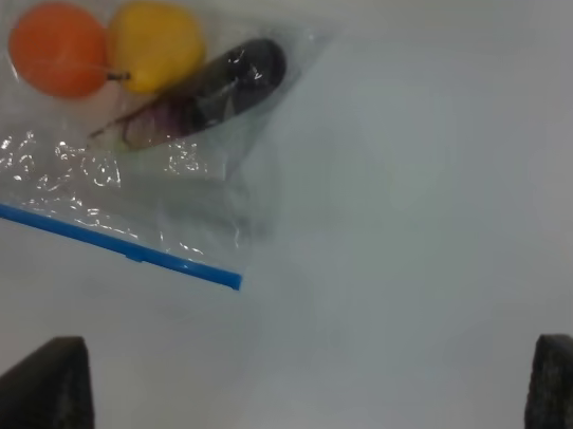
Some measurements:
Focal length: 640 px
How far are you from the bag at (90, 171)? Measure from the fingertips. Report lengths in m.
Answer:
0.438 meters
